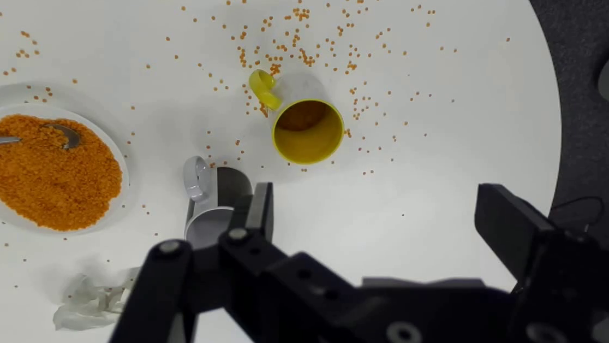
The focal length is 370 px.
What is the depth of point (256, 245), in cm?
11.0
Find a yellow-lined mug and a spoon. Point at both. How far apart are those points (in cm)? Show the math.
Yellow-lined mug: pixel (306, 120), depth ≈ 50.1 cm
Spoon: pixel (68, 131), depth ≈ 45.0 cm
Difference across the image ≈ 28.8 cm
Depth difference = 50.1 - 45.0 = 5.1 cm
Straight-line distance = √(difference across the image² + depth difference²) = √(28.8² + 5.1²) = 29.2 cm
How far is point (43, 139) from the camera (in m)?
0.449
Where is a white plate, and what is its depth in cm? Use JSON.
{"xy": [41, 111], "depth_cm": 43.7}
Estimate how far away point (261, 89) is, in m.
0.401
